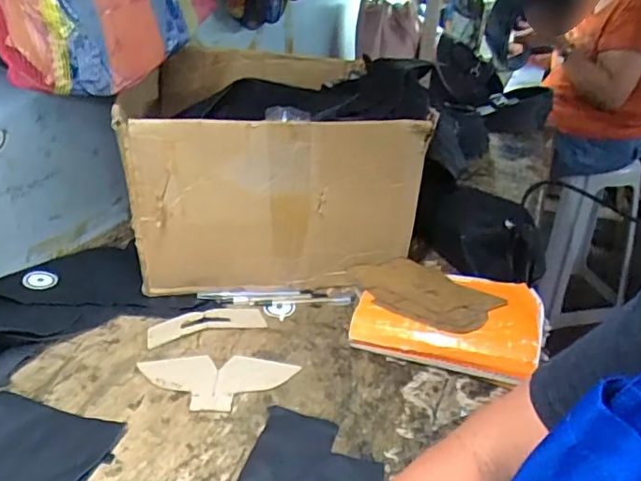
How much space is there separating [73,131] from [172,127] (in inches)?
10.88

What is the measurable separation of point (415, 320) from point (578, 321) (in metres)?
1.46

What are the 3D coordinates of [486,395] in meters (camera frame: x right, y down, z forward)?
(0.173, 0.162, 0.564)

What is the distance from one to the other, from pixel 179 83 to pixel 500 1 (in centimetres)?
103.2

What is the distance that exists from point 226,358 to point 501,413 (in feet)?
1.12

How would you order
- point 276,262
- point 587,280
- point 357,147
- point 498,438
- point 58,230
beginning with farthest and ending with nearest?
point 587,280, point 58,230, point 276,262, point 357,147, point 498,438

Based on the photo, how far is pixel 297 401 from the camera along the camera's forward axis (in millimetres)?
546

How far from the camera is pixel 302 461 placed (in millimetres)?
482

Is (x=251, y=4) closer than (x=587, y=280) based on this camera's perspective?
Yes

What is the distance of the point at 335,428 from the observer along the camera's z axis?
1.693 feet

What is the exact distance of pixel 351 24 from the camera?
5.217ft

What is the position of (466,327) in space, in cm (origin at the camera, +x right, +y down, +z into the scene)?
(15.9, 9.4, 58.8)

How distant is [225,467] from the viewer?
47.7cm

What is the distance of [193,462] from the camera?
48.0 centimetres

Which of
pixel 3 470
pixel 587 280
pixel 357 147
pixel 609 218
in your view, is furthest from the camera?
pixel 609 218

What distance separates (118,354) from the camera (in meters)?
0.59

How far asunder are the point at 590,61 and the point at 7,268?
1429mm

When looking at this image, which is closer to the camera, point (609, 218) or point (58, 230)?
point (58, 230)

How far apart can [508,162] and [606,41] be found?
57.5cm

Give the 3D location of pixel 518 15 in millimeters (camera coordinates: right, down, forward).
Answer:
(559, -635, 1535)

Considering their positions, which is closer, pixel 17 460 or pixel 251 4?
pixel 17 460

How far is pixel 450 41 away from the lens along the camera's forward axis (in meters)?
1.39

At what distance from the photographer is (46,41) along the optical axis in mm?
492
